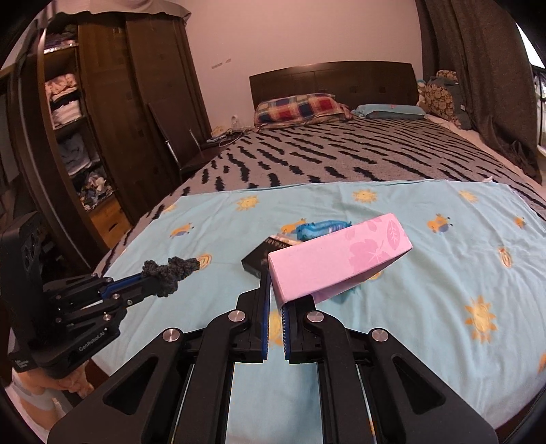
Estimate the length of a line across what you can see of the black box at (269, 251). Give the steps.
Real size ~ 8.9 cm
Opposite edges: (247, 271), (287, 237)
Apparent size = sqrt((287 - 247)**2 + (271 - 237)**2) = 52 px
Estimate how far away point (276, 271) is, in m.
0.094
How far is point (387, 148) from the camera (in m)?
0.681
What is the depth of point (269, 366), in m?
0.194
